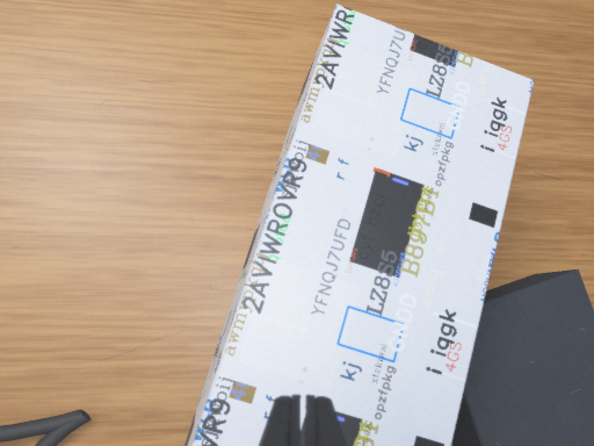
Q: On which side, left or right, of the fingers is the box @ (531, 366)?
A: The box @ (531, 366) lies to the gripper's right.
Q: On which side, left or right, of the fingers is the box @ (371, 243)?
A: The box @ (371, 243) lies to the gripper's right.
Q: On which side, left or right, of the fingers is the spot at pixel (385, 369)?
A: The spot at pixel (385, 369) lies to the gripper's right.
